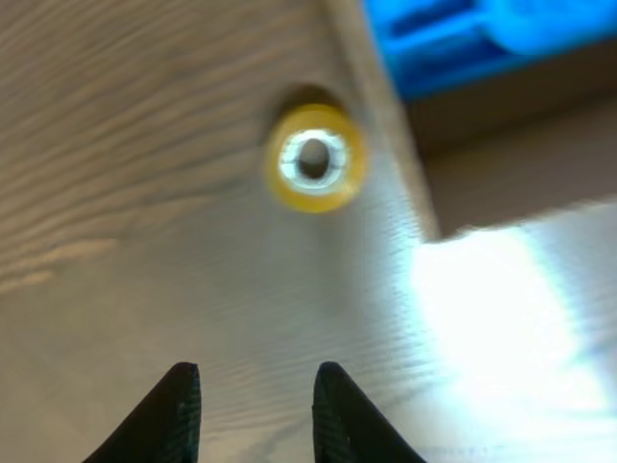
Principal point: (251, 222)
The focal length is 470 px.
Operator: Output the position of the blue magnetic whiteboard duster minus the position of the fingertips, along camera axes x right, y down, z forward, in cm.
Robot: 9.8, -12.3, 10.9
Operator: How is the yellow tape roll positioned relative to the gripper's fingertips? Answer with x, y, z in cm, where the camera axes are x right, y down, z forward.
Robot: 3.5, -5.4, 16.1
